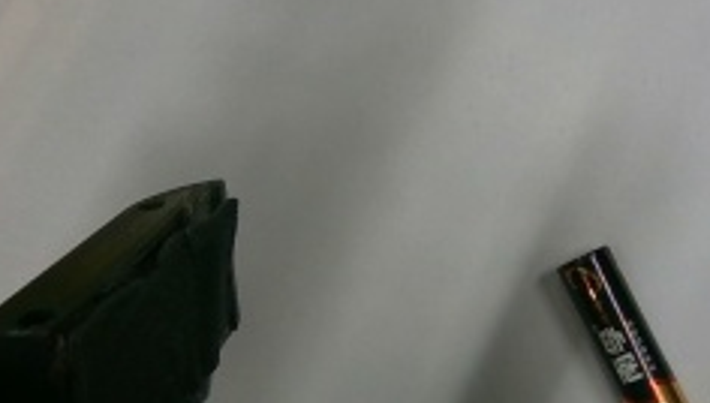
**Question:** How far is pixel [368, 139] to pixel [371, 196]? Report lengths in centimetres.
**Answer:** 1.6 cm

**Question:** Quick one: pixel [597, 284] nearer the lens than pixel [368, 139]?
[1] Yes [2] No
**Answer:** [1] Yes

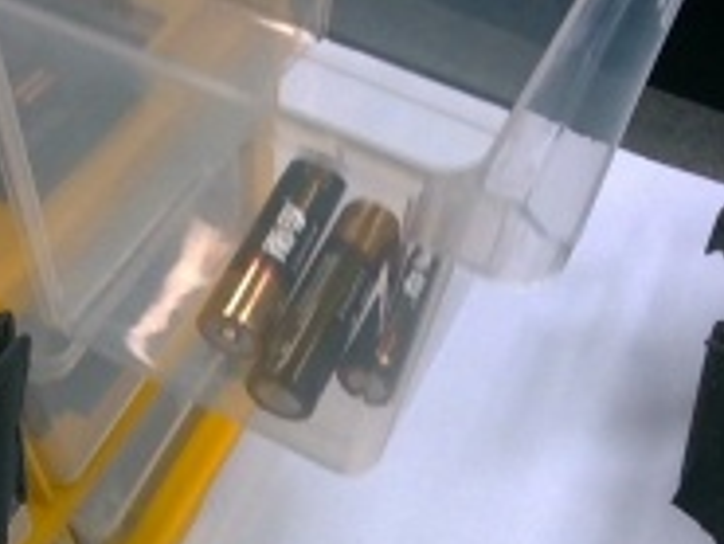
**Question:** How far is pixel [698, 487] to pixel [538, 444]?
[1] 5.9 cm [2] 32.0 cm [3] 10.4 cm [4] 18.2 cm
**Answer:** [2] 32.0 cm

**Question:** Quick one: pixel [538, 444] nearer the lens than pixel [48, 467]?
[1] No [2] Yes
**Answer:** [1] No

